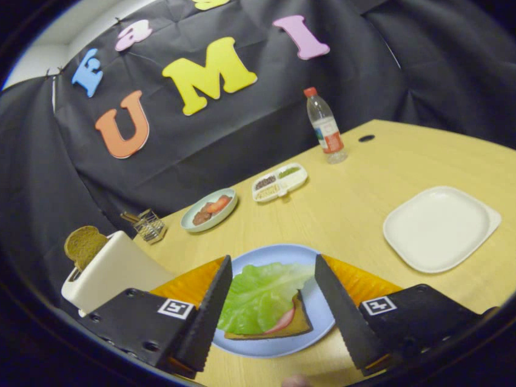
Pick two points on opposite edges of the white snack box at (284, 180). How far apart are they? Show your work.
Physical span: about 17.1 cm
Edges: (252, 196), (305, 170)
Span in the image = sqrt((305 - 252)^2 + (196 - 170)^2) = 59 px
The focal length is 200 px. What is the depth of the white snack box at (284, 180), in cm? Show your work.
Distance from the camera = focal length * physical span / span in the image = 200 * 17.1 / 59 = 58.0 cm
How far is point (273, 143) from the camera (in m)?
0.846
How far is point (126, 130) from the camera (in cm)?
70.4
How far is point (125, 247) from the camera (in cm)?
21.3
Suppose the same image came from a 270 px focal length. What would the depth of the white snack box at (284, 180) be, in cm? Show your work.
Distance from the camera = focal length * physical span / span in the image = 270 * 17.1 / 59 = 78.3 cm
